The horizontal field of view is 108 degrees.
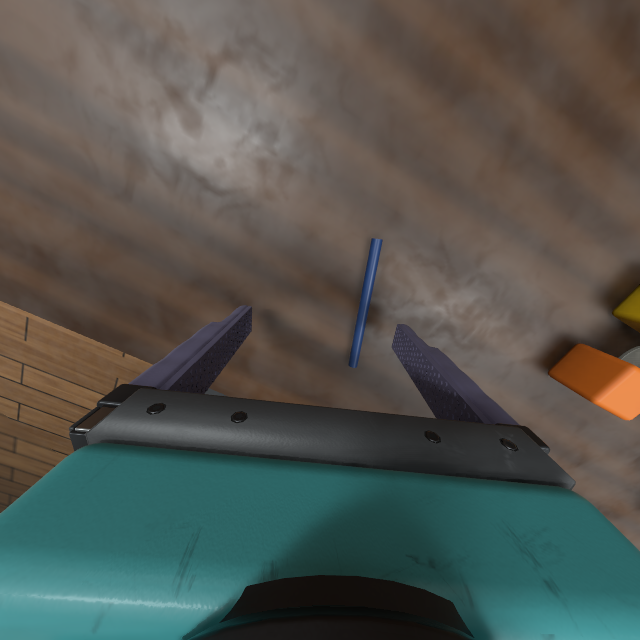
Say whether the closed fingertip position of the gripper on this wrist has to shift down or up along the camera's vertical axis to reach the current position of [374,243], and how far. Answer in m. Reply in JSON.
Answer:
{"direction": "up", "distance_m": 0.074}

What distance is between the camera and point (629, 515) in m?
0.334

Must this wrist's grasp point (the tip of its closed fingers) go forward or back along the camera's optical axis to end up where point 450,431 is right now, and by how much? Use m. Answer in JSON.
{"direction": "back", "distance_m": 0.135}

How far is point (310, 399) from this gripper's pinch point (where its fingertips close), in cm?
10.9

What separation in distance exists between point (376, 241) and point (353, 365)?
125 millimetres

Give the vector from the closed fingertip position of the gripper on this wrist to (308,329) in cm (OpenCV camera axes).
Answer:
(-1.5, 0.3, 3.3)

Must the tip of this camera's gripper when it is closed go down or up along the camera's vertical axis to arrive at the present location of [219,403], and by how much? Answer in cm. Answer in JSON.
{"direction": "down", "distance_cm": 2.0}

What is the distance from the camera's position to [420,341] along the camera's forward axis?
170mm

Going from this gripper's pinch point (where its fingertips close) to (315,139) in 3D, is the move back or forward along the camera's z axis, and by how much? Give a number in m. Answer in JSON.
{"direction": "back", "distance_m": 0.024}

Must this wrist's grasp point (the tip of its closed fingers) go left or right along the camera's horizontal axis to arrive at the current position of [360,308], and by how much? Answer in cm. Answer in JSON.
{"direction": "right", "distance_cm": 3.6}

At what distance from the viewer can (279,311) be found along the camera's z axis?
0.769 ft

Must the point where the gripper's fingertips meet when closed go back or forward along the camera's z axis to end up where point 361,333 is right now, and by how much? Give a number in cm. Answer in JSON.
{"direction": "forward", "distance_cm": 2.3}

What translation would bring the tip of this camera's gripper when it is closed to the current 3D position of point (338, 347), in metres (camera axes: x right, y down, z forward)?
(0.016, 0.023, 0.039)

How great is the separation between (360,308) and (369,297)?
0.045ft

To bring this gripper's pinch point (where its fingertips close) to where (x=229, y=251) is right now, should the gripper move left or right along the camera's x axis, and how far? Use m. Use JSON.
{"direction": "left", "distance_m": 0.088}

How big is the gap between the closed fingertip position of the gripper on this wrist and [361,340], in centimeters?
4.9

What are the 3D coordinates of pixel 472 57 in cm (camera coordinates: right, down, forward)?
(11.0, -19.0, 16.6)

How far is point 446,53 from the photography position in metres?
0.166

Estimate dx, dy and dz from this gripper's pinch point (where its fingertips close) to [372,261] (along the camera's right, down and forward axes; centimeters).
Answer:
(4.4, -5.9, -0.1)
